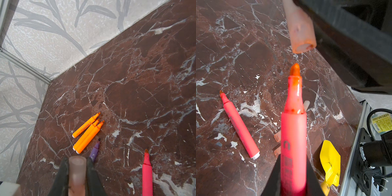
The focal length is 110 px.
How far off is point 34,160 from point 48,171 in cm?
13.9

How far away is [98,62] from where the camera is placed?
473 millimetres

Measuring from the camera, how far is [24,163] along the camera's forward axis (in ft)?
1.663

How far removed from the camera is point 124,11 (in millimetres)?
441

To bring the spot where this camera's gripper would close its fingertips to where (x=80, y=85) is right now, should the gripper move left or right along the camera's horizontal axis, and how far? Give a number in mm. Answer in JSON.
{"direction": "left", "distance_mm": 60}

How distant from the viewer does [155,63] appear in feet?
1.034

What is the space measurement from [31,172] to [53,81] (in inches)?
20.02

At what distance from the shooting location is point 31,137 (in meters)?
0.580

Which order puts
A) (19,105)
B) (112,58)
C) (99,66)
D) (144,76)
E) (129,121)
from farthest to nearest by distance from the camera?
(19,105), (99,66), (112,58), (144,76), (129,121)

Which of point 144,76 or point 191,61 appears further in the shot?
point 144,76

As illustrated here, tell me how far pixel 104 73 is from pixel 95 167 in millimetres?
288

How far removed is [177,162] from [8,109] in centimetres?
75.3

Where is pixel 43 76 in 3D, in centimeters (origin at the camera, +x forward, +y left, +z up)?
(76.4, 41.5, 15.0)

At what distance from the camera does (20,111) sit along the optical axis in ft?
2.020

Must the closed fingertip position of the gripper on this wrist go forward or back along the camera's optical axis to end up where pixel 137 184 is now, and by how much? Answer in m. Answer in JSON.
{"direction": "forward", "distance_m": 0.134}

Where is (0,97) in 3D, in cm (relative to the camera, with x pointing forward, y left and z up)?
(54.6, 57.0, 0.4)

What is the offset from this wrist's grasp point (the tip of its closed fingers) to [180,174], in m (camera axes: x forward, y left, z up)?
(0.111, -0.146, -0.061)

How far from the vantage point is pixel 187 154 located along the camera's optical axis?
20.9 cm

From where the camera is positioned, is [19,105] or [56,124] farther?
[19,105]

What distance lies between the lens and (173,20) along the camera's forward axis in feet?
1.116

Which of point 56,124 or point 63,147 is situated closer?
point 63,147

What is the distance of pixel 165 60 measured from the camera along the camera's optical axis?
0.995 ft

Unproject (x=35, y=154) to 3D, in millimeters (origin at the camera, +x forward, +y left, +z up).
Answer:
(479, 299, -255)

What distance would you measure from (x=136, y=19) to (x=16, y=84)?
717mm

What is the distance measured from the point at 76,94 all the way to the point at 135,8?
365 millimetres

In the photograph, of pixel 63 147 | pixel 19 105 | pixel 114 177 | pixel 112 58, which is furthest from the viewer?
pixel 19 105

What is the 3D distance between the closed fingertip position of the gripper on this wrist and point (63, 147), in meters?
0.333
